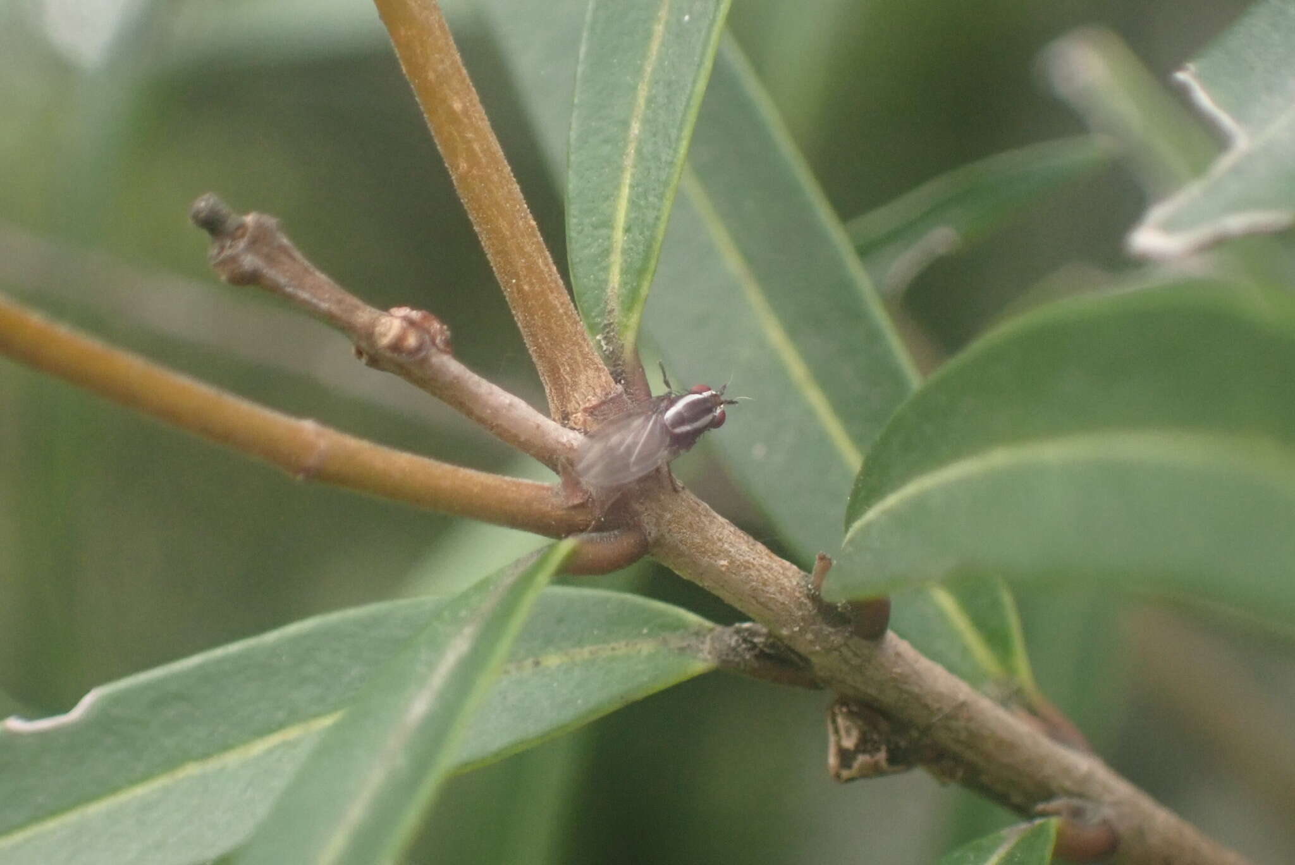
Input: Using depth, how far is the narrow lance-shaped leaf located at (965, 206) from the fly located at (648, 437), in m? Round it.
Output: 0.04 m
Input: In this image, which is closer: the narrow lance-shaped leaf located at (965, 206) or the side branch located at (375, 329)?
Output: the side branch
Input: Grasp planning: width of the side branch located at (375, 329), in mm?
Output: 2 mm
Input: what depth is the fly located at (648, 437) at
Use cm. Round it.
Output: 6 cm
